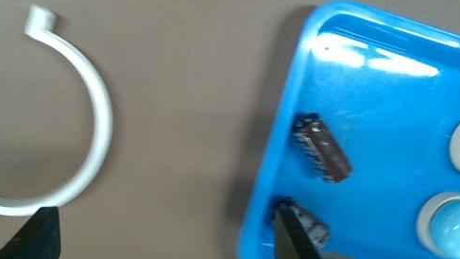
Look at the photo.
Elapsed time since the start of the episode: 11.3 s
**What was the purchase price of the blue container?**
The price of the blue container cannot be determined from the photo.

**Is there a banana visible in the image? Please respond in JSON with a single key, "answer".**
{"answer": "no"}

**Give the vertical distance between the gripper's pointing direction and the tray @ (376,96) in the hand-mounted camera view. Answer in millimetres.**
Seen from the wrist camera, the tray @ (376,96) sits off the gripper axis vertically, at 39 mm up.

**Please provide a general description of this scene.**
A glossy blue tray rests on a brownish-grey surface and holds two small dark-wrapped items, along with round white-rimmed objects at the right edge. To the left lies a curved white object shaped like a hook or partial ring. Dark gripper fingers are visible along the bottom of the image.

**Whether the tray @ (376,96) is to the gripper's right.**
yes

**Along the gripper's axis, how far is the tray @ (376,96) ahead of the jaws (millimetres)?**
The forward offset of the tray @ (376,96) from the gripper's fingertips along the tool axis is 194 mm.

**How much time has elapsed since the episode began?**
11.3 s

